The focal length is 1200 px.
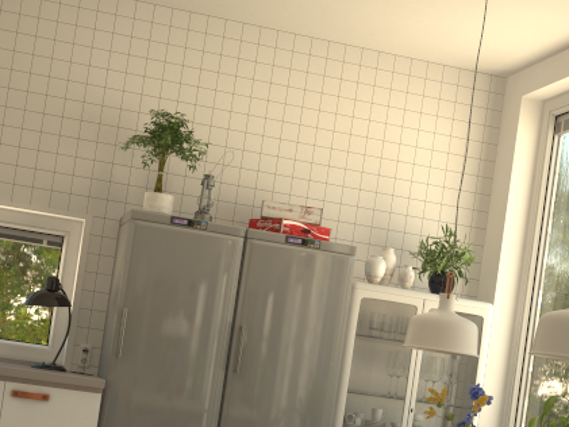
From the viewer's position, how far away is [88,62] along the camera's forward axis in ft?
20.7

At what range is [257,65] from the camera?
652cm

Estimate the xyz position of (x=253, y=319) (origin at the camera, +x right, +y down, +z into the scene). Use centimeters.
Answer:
(-15, 52, 587)

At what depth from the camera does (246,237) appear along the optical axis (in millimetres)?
5918

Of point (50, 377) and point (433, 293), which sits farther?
point (433, 293)

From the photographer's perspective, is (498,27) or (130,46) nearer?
(498,27)

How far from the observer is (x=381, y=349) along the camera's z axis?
6078 mm

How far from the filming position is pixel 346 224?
6565 mm

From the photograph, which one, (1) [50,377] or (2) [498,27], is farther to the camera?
(2) [498,27]

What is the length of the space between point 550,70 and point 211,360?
2320 millimetres

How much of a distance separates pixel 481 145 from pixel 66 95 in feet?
7.56

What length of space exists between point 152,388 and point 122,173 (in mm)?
1215

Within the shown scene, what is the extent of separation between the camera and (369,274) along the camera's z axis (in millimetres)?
6113

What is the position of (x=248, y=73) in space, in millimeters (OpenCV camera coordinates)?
(-195, -742, 6506)

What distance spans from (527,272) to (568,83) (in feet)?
3.35

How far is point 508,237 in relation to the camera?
653cm

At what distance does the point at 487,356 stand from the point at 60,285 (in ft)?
7.55

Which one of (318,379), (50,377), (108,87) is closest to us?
(50,377)

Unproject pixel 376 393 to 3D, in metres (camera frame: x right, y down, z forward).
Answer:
(0.47, 0.92, 6.05)

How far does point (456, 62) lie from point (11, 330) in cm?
281

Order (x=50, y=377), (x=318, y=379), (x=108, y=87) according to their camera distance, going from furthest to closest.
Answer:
1. (x=108, y=87)
2. (x=318, y=379)
3. (x=50, y=377)

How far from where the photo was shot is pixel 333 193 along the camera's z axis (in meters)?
6.56

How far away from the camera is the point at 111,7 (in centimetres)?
636
